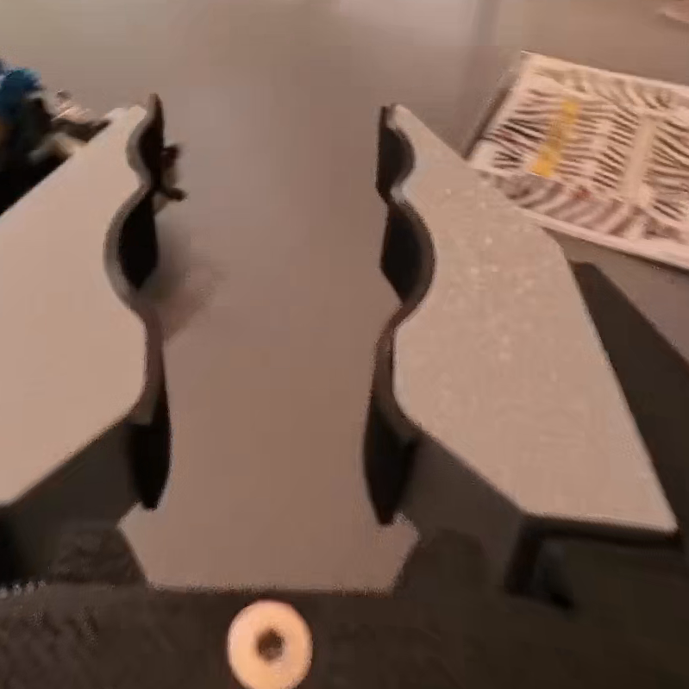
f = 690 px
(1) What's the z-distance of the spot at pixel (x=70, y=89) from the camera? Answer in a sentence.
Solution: It's about 33.0 cm away.
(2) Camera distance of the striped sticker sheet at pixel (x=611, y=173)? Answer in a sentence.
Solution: I'd estimate 31.2 cm.
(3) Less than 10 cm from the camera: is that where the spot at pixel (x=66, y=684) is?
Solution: Yep
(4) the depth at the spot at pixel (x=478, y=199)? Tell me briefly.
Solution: 10.3 cm or so.
